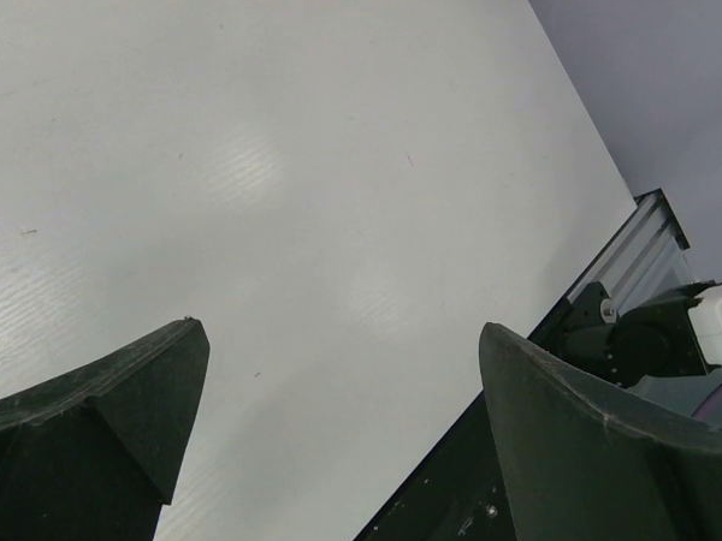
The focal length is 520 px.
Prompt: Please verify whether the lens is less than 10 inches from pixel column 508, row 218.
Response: nope

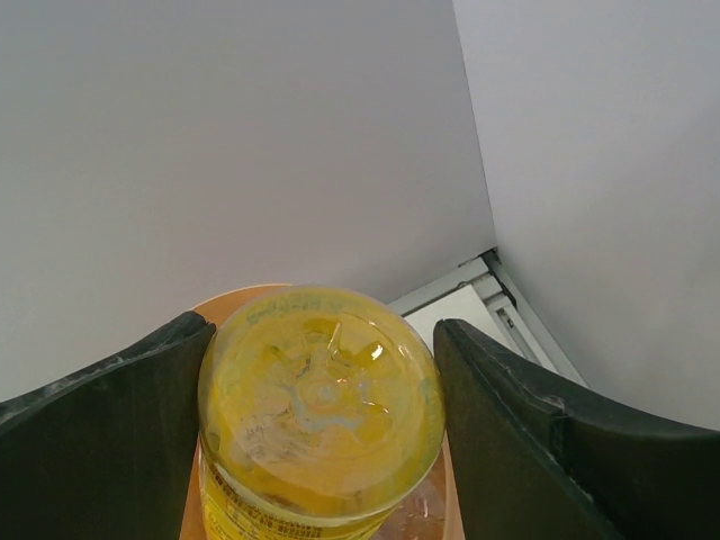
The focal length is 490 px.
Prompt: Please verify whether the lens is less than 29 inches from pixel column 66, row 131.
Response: yep

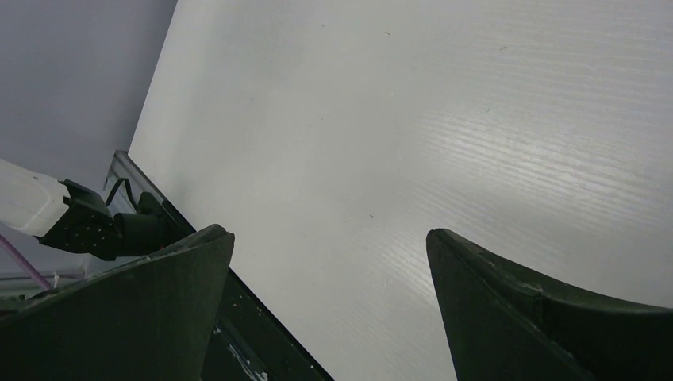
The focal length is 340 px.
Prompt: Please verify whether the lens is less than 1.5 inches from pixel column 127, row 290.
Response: nope

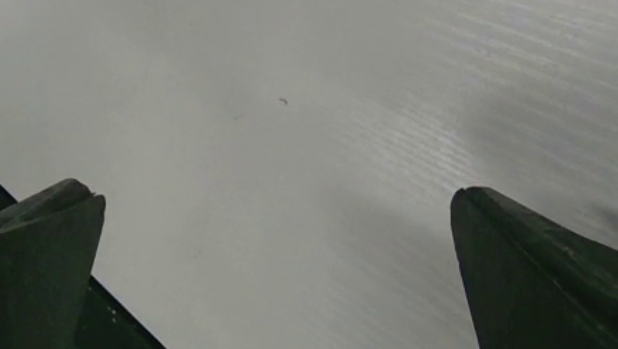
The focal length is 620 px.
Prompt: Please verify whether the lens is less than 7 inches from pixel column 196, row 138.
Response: nope

